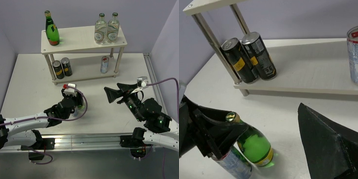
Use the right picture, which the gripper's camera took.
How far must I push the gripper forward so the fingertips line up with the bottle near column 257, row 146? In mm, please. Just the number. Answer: 91
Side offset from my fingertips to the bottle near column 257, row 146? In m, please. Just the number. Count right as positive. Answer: 0.024
